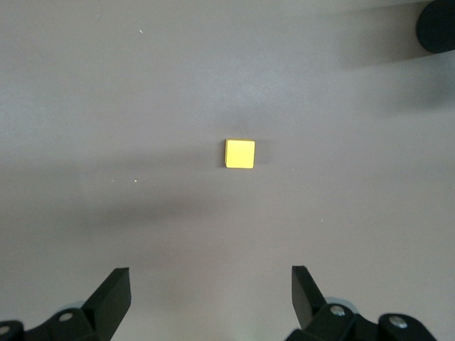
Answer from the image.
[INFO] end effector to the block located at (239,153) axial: 34.4 cm
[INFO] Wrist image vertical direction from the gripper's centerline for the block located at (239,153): Up
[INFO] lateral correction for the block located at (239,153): Right: 3.3 cm
